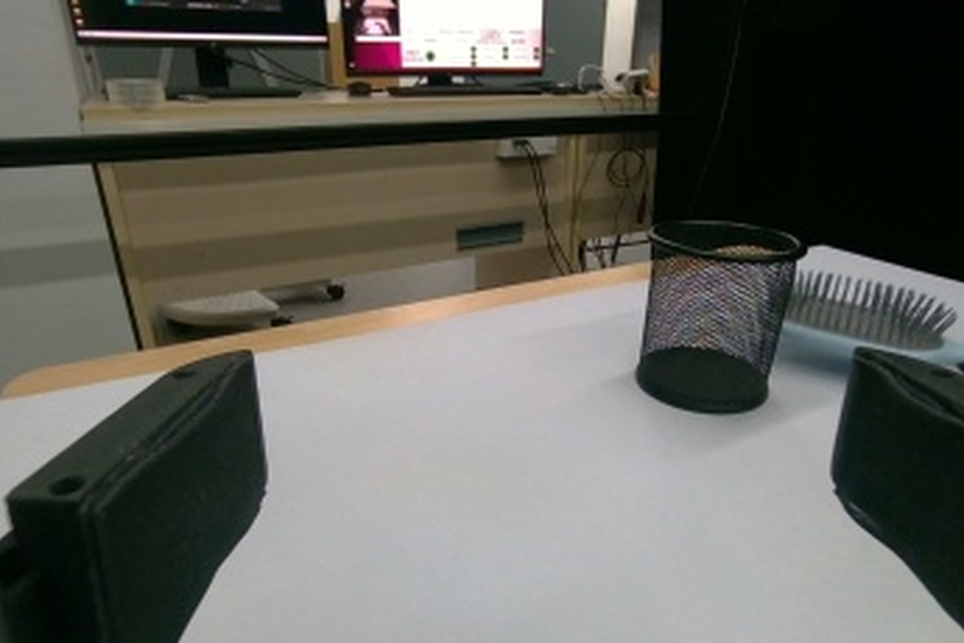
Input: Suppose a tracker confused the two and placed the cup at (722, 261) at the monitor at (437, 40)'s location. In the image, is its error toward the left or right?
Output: Left.
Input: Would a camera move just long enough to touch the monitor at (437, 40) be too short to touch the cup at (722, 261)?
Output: No.
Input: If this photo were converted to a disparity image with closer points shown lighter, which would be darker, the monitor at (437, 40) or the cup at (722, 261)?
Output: The monitor.
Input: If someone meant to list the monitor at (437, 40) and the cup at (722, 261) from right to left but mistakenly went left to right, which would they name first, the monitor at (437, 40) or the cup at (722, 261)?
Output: The monitor.
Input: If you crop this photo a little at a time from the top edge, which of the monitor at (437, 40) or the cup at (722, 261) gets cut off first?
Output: The monitor.
